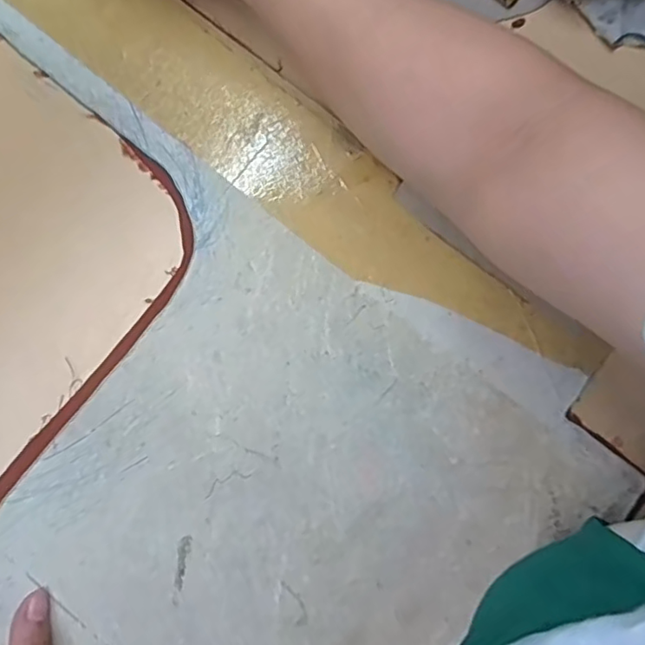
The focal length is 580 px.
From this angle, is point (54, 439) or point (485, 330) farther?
point (485, 330)

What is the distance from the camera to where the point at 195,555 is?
1.084 feet

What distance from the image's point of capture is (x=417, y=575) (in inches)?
13.56

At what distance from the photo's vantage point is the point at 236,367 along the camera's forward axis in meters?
0.340

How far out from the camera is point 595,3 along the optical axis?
0.367m

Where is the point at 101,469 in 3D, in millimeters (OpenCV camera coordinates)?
(-124, 80, 325)

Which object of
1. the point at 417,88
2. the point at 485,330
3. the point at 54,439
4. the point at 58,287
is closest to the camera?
the point at 417,88

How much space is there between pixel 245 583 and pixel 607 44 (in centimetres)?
39.6

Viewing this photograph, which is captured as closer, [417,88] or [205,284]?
[417,88]

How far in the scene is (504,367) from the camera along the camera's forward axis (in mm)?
357

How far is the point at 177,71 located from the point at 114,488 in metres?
0.250

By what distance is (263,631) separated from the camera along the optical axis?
1.092 feet

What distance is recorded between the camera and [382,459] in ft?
1.135

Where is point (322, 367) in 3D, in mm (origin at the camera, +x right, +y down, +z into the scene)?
(-2, 24, 345)

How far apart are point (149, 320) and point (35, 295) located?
0.243 metres

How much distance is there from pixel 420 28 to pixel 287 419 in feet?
0.712

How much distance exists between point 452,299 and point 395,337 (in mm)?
42

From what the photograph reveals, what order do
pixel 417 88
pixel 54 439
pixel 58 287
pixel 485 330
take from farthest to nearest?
pixel 58 287, pixel 485 330, pixel 54 439, pixel 417 88

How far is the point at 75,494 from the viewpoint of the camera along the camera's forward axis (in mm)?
322

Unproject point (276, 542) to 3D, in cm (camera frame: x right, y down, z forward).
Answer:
(-2.8, 11.9, 33.8)

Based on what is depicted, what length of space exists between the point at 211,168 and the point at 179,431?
0.512ft

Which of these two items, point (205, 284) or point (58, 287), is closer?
point (205, 284)

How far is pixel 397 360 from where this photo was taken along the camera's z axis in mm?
351
